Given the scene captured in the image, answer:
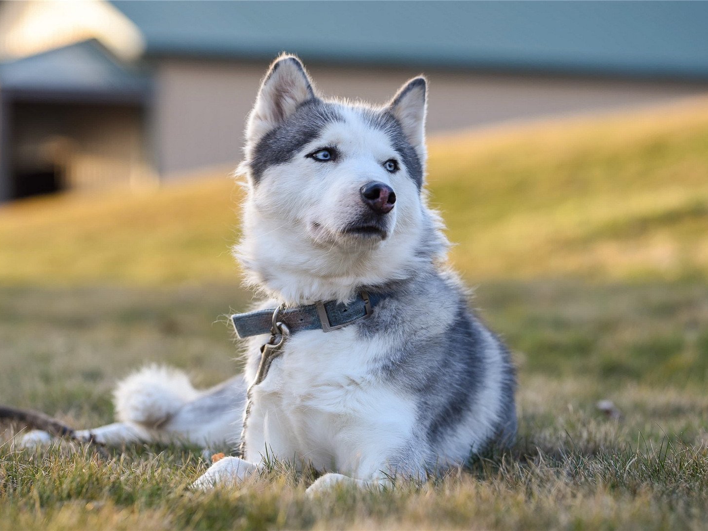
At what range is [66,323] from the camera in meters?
9.78

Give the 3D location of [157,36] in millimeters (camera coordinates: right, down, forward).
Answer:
(-5992, -6995, 23794)

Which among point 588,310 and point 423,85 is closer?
point 423,85

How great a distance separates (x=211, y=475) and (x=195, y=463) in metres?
0.71

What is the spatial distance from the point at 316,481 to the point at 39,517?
959 millimetres

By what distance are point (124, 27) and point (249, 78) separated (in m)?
4.06

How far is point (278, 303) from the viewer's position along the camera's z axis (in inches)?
139

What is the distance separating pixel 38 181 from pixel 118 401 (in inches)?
1032

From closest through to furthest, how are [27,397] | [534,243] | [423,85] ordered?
[423,85] → [27,397] → [534,243]

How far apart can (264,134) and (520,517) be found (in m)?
2.14

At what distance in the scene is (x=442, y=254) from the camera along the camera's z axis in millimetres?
3633

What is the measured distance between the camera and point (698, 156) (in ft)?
54.6

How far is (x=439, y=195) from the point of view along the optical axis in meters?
18.1

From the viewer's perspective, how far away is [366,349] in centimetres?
319

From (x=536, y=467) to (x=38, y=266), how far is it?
47.1ft

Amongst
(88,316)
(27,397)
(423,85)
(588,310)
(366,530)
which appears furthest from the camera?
(88,316)

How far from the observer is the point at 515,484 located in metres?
2.99

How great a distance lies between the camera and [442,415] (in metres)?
3.38

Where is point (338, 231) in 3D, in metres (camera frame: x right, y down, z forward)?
(-0.07, -0.14, 3.18)

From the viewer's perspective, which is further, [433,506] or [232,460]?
[232,460]

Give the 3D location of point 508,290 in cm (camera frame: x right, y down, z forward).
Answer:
(205, 34, 1040)

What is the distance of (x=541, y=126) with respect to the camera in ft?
75.8

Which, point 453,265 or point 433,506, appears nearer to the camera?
point 433,506
